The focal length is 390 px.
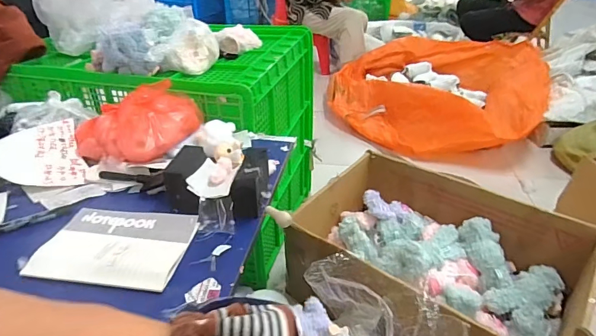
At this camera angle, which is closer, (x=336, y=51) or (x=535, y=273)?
(x=535, y=273)

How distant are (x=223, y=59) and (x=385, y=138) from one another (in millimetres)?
1045

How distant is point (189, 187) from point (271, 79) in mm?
452

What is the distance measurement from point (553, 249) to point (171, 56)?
1113 mm

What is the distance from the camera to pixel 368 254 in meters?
1.09

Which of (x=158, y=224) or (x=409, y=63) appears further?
(x=409, y=63)

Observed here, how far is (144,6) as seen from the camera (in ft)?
3.65

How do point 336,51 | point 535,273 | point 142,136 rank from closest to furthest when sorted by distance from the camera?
point 142,136
point 535,273
point 336,51

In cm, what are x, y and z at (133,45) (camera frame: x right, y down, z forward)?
(-37.2, -27.6, 88.3)

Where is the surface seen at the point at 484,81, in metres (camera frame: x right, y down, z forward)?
(1.116, -0.516, 2.344)

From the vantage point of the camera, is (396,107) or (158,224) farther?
(396,107)

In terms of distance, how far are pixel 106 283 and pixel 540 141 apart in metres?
1.97

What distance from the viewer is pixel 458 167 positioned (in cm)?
173.3

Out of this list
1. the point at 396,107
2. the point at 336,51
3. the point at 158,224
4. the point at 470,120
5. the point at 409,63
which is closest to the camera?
the point at 158,224

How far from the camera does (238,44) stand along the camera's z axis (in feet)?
3.49

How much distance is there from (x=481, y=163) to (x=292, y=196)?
0.91 m

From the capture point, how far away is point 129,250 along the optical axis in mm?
558

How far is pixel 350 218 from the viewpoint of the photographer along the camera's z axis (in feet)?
3.92

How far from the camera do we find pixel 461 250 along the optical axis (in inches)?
42.96

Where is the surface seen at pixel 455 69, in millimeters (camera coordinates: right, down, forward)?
(965, -599, 2393)

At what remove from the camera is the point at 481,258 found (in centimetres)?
105.2

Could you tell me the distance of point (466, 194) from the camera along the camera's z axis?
1.17 meters

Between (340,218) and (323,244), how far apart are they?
308 millimetres
